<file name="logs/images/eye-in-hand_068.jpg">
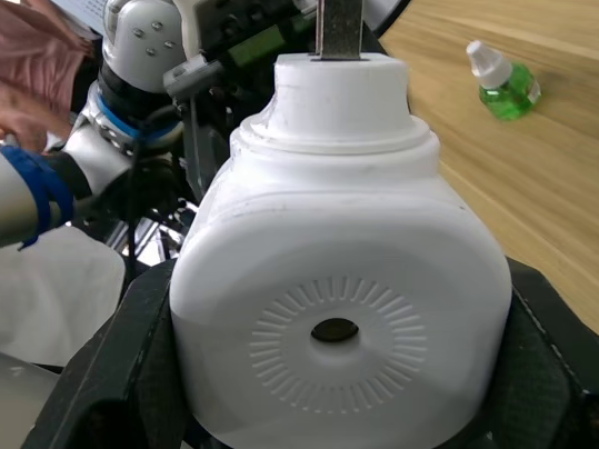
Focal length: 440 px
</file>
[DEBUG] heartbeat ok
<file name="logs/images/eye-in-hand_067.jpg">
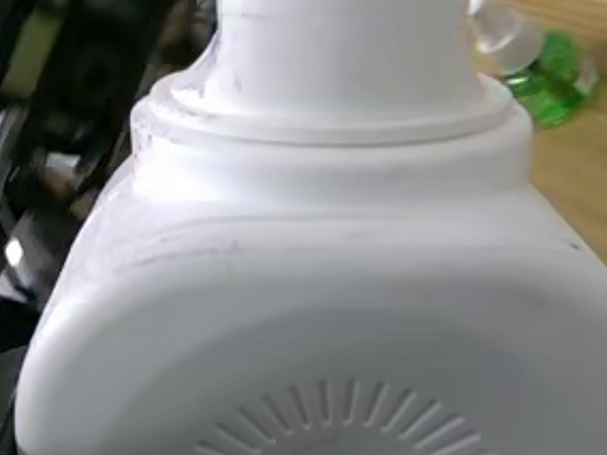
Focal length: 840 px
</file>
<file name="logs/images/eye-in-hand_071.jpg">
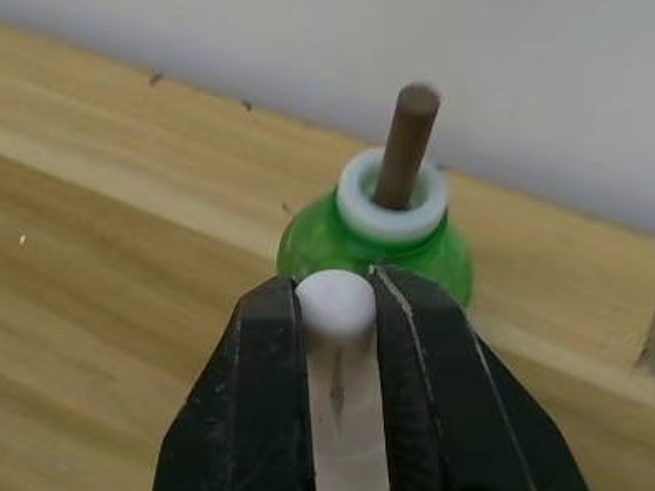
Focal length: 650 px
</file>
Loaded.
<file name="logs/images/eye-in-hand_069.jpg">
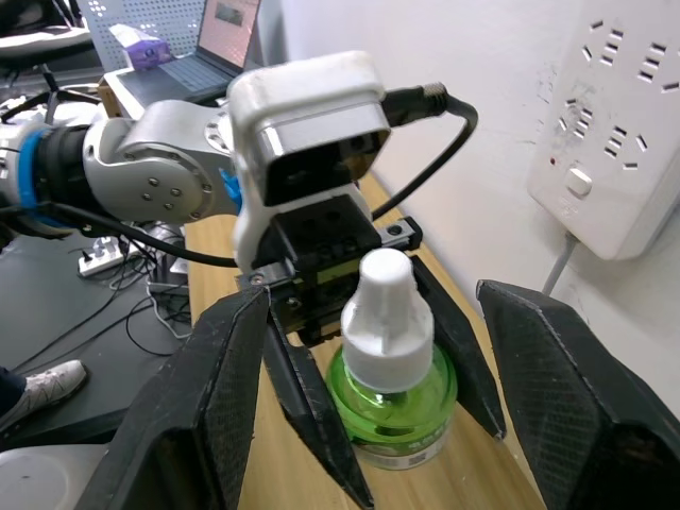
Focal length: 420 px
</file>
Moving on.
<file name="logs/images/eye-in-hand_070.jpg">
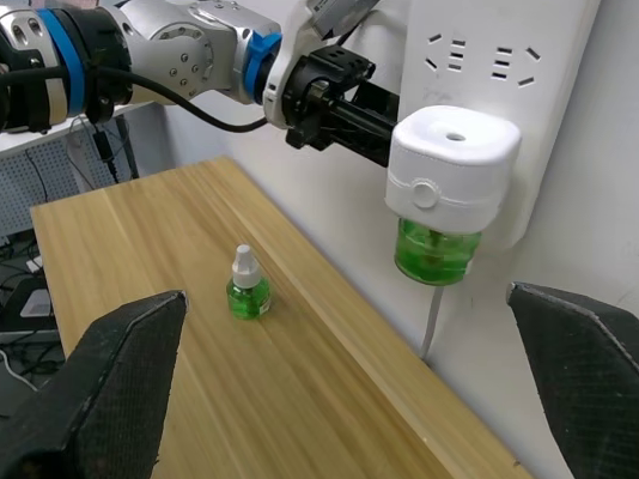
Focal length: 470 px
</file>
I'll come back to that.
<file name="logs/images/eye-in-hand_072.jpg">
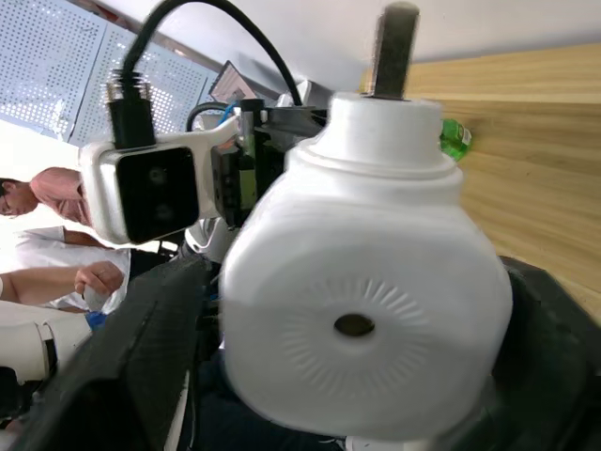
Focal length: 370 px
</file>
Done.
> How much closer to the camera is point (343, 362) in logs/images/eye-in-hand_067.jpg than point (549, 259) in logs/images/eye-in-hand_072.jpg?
21.2 centimeters
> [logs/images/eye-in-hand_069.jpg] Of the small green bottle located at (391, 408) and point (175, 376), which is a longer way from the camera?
the small green bottle located at (391, 408)
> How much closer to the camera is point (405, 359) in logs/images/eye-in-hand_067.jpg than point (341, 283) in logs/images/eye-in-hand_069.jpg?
9.5 centimeters
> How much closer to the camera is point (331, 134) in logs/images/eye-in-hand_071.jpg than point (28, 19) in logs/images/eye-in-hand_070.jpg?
4.2 centimeters
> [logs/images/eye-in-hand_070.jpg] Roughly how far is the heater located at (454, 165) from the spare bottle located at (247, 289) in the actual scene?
about 27.3 centimeters
